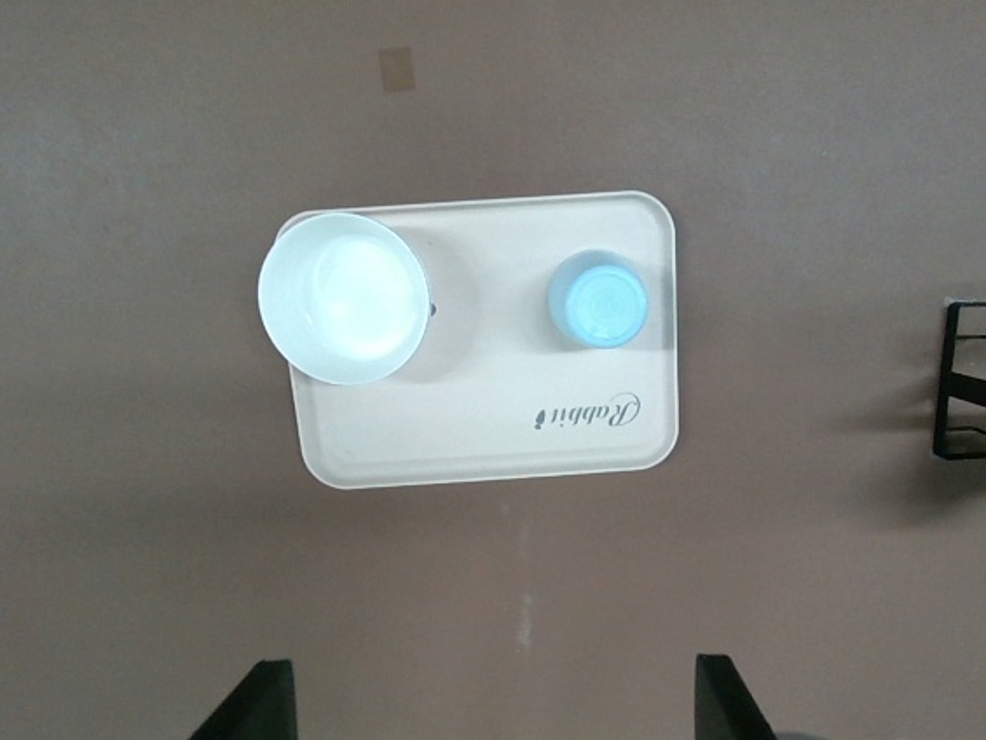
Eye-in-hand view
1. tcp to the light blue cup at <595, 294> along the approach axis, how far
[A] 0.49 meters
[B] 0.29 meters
[B] 0.29 meters
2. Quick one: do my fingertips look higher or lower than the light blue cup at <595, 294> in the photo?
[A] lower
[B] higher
[A] lower
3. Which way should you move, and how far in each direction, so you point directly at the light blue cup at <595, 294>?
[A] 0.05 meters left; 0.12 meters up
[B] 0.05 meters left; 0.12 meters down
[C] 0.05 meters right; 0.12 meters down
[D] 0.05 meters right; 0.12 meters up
[D] 0.05 meters right; 0.12 meters up
